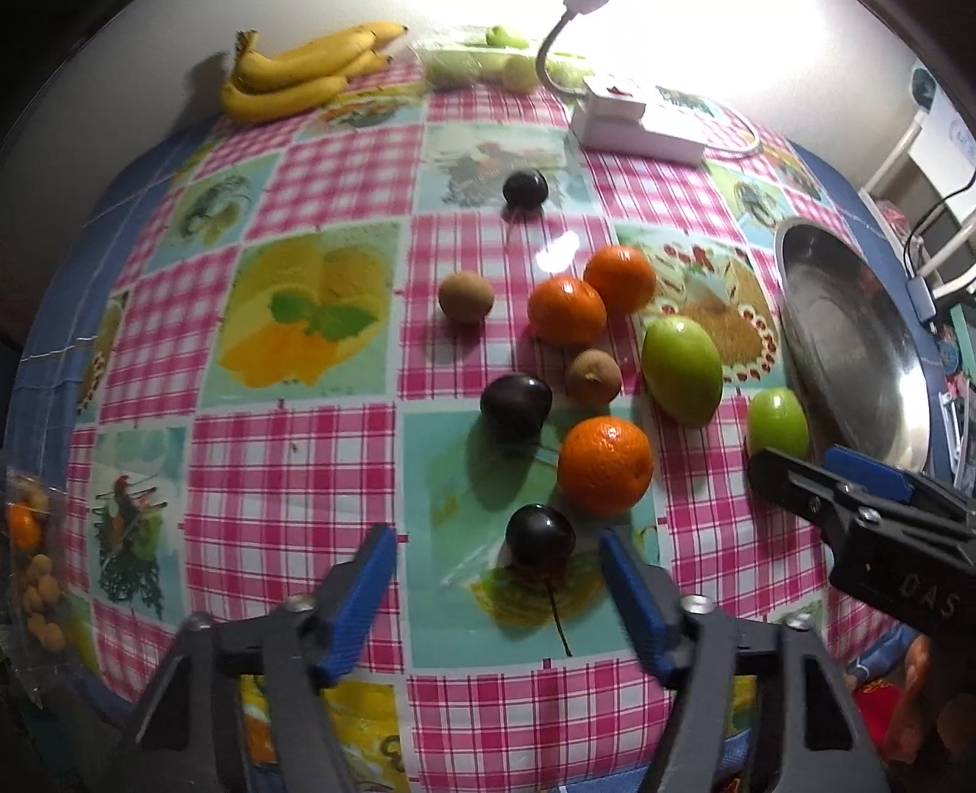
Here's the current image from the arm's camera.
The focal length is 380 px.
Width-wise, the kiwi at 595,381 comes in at 24 mm.
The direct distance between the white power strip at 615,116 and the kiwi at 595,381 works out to 225 mm.
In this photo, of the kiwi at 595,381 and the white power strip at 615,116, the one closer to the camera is the kiwi.
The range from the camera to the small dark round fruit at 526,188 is 186 mm.
